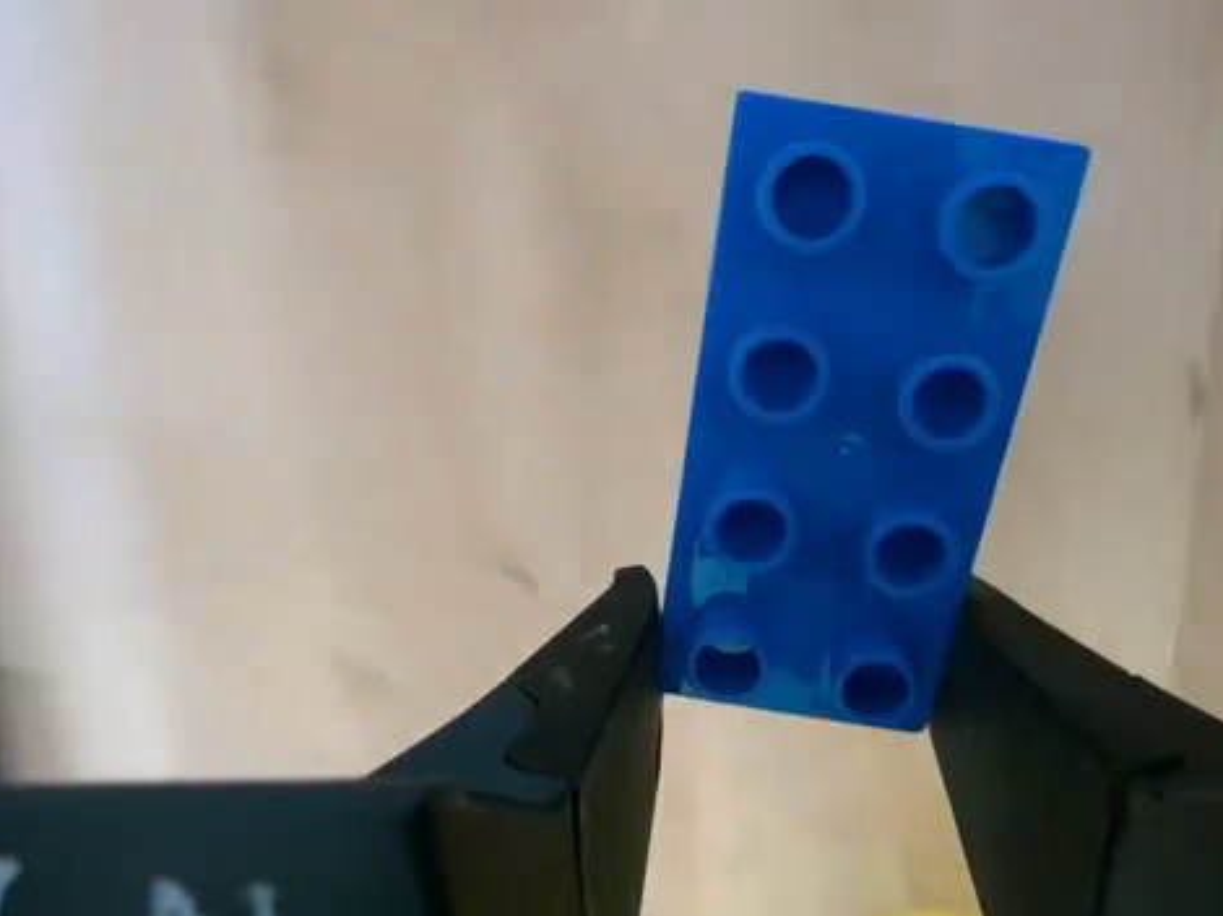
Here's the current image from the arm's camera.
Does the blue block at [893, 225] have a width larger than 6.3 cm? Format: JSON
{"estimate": false}
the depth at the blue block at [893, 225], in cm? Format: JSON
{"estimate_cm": 8}
